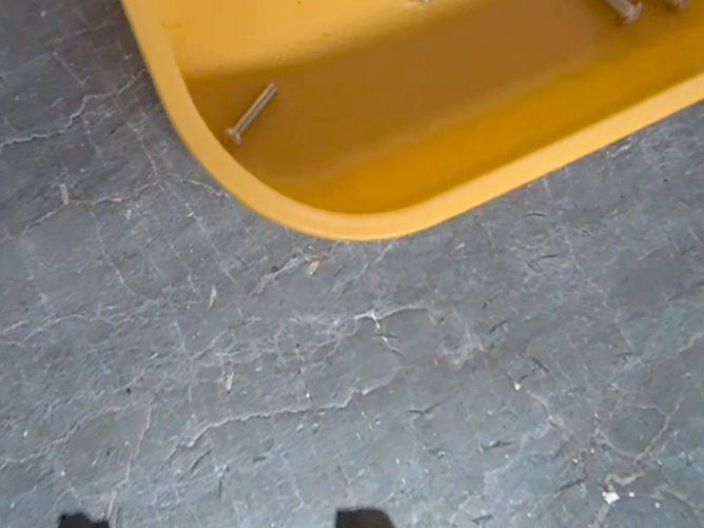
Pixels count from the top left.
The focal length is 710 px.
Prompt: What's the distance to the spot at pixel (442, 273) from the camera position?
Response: 9.7 in

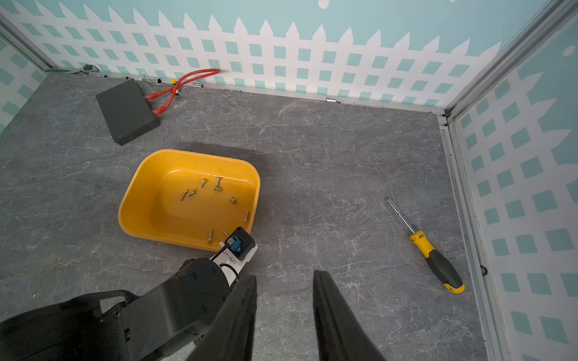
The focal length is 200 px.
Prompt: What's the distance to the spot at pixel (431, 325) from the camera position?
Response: 13.8 in

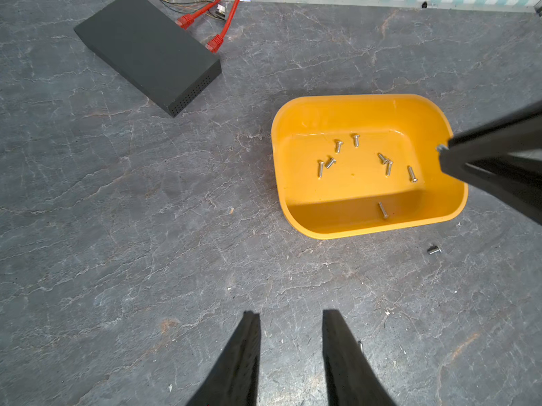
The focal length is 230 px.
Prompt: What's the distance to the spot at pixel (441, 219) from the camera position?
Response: 10.1 in

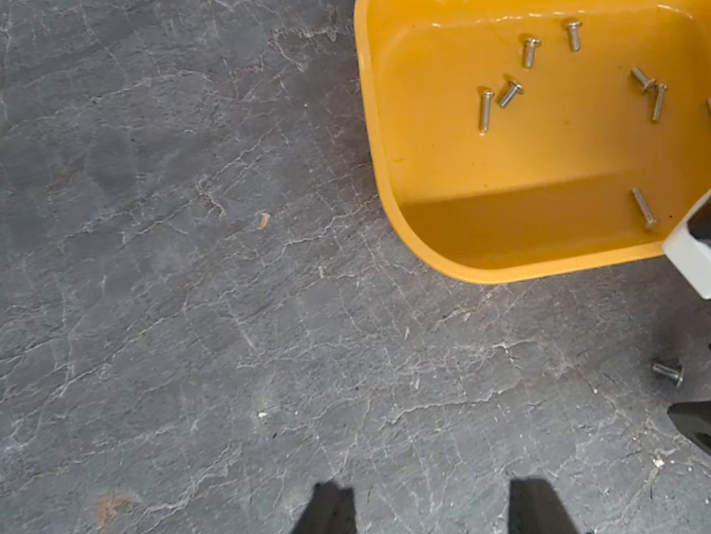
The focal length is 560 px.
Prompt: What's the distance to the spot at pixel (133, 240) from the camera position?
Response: 11.7 in

